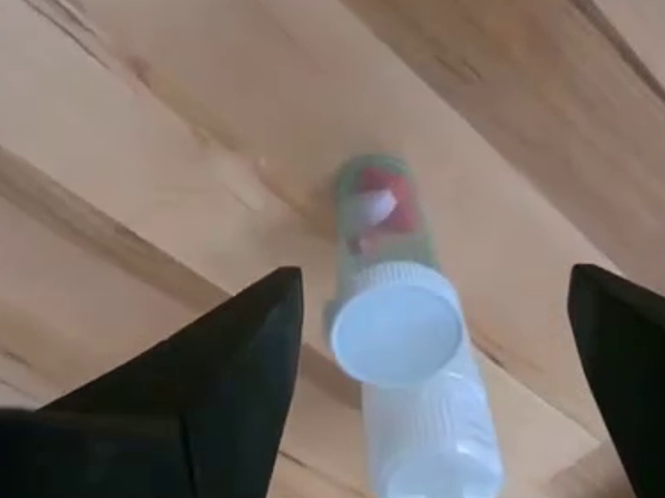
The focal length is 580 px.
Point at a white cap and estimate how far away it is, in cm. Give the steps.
Location: (396, 325)
Endpoints: (328, 323), (461, 323)
Size in pixels = 461 - 328 = 133 px
Physical size: about 2.5 cm
Distance from the camera = focal length * physical size / size in pixels = 580 * 2.5 / 133 = 10.9 cm
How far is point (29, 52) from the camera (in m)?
0.137
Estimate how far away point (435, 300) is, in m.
0.105
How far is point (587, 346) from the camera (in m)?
0.096
